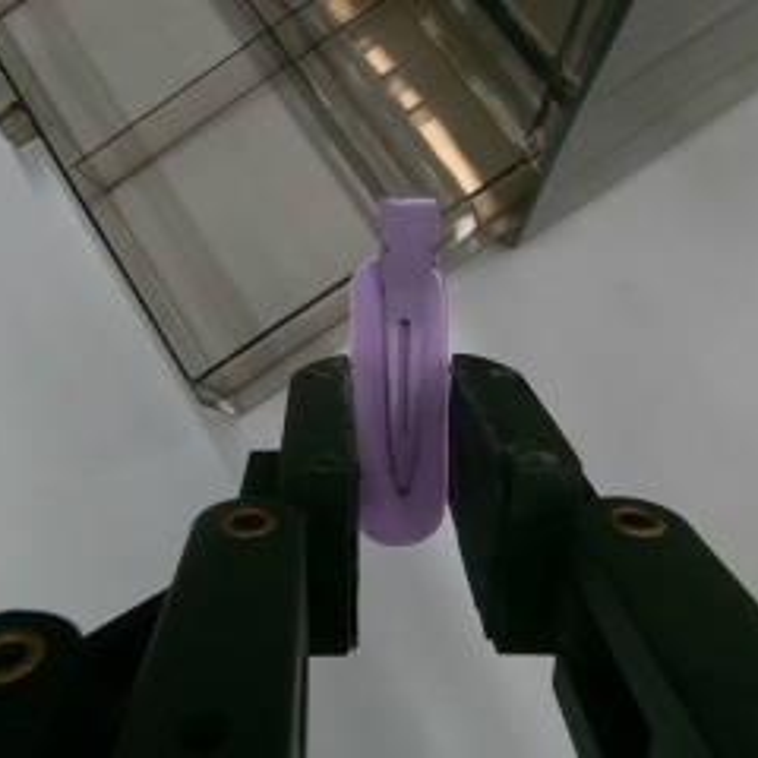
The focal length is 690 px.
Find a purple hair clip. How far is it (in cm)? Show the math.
Position in the image: (399, 380)
Edge pixels: (352, 373), (447, 369)
Span in pixels = sqrt((447 - 352)^2 + (373 - 369)^2) = 95 px
True span ≈ 1.3 cm
Depth = focal length * true span / span in pixels = 690 * 1.3 / 95 = 9.4 cm
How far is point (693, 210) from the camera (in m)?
0.184
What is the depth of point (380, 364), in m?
0.095
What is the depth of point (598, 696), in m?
0.068
